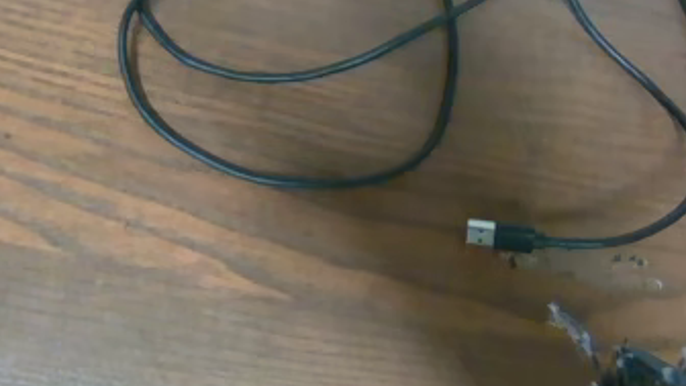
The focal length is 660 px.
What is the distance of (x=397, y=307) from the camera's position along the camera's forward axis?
1.030 ft

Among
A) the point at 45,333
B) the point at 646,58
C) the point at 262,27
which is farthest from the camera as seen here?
the point at 646,58

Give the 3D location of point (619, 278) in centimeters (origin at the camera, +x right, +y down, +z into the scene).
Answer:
(13.3, 4.1, 34.4)

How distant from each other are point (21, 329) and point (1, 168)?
0.245 ft

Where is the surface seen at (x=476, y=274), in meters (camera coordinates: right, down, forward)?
(0.062, 0.039, 0.327)

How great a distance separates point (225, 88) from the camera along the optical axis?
0.32m

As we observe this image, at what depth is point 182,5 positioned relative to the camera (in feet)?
1.09

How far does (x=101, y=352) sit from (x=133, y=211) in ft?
0.21

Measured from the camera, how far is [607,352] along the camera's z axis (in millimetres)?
331

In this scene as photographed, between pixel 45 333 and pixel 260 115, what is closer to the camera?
pixel 45 333

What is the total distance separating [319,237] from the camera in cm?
31.4

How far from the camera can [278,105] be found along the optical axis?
1.076ft

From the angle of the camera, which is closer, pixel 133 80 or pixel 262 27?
pixel 133 80

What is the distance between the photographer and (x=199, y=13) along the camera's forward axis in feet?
1.09

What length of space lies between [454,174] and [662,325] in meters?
0.12

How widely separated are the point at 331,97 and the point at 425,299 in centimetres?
10.8

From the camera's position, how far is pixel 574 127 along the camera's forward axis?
363 mm

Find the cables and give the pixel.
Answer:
[450,47]
